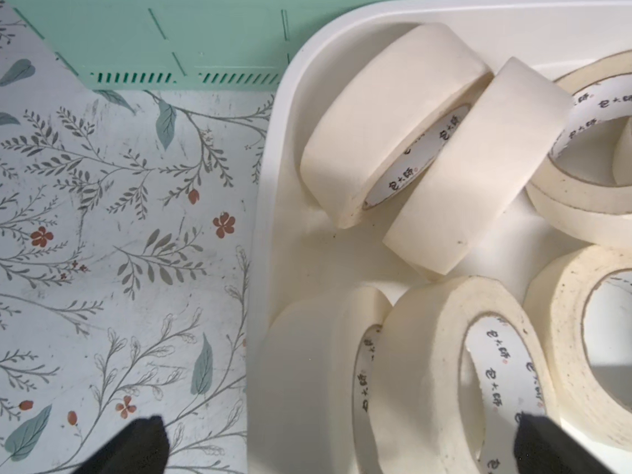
Checking: how far is pixel (269, 221) from my camera right now (millimetres)?
177

How far is pixel (541, 48) from me, looking through this camera (millimetres)?
226

In the actual world, pixel (541, 48) is how far from pixel (269, 221) (millimetres)?
202

distance from camera to pixel (537, 190) (millimetres)?
225

Find the depth of pixel (592, 384). Use millimetres.
204

Please estimate how far pixel (595, 147) lies from pixel (537, 190). Use millimetres.
94

